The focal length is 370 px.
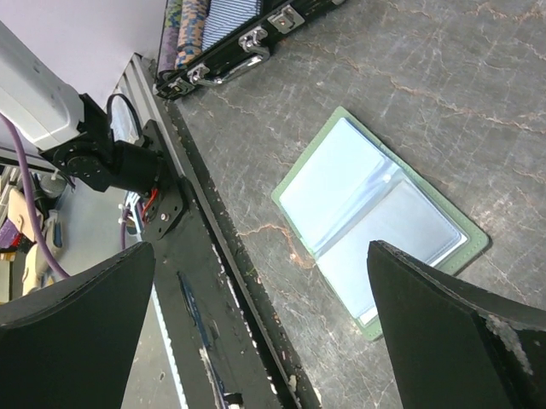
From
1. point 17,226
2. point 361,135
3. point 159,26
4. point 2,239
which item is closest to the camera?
point 361,135

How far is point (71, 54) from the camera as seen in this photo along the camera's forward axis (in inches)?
25.48

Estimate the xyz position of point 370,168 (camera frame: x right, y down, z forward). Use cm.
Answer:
(7.2, -2.7, 27.4)

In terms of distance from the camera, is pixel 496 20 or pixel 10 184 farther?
pixel 10 184

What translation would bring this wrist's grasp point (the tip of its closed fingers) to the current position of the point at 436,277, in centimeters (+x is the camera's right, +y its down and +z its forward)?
(5.0, 0.2, -4.7)

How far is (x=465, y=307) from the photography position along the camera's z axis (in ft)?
0.27

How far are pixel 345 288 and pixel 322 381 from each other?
0.07 m

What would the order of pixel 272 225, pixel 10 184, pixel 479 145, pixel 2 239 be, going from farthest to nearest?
pixel 10 184, pixel 2 239, pixel 272 225, pixel 479 145

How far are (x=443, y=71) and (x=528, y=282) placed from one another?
15.1cm

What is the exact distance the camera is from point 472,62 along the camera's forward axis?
9.84 inches

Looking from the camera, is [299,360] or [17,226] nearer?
[299,360]

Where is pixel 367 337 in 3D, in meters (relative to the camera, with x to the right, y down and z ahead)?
(0.066, 0.093, 0.257)

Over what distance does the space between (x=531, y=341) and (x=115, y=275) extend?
10.2 centimetres

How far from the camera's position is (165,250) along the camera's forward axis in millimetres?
455

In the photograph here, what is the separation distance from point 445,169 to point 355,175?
2.47 inches

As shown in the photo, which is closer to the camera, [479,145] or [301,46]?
[479,145]

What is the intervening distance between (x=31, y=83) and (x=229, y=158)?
202 mm

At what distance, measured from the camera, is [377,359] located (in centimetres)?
25.2

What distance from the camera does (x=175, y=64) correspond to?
0.46 m

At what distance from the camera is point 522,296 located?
0.20 meters

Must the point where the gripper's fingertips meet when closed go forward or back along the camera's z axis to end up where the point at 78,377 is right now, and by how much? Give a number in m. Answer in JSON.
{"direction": "back", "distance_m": 0.062}

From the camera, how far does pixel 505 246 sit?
21.4cm

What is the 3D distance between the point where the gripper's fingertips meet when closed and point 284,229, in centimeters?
18.7

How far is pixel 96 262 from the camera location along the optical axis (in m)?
0.60

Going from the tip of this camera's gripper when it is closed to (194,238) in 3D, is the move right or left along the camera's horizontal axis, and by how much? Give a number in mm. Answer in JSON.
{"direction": "left", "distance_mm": 87}

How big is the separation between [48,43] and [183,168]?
382mm

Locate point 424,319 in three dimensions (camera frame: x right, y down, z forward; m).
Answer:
(0.041, 0.031, 0.099)
